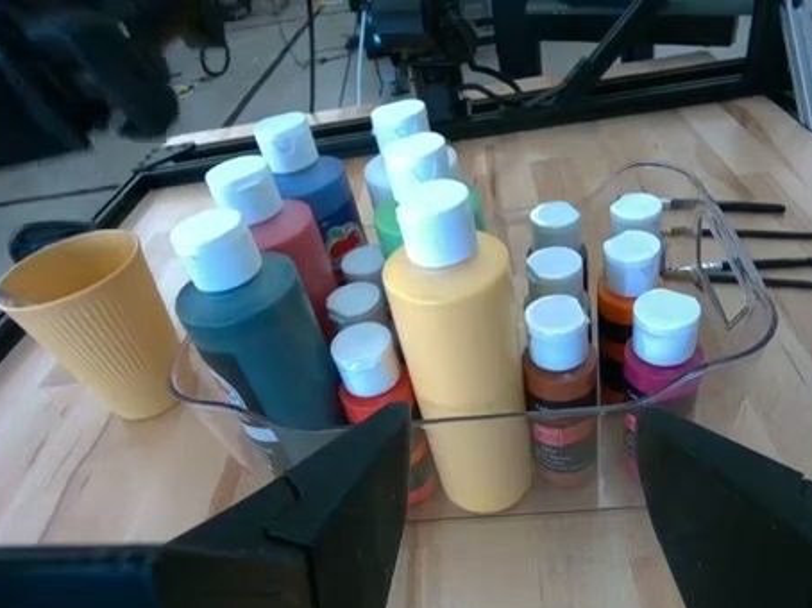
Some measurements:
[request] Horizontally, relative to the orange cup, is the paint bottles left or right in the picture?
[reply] Right.
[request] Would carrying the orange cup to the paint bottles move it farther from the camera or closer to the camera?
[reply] Closer.
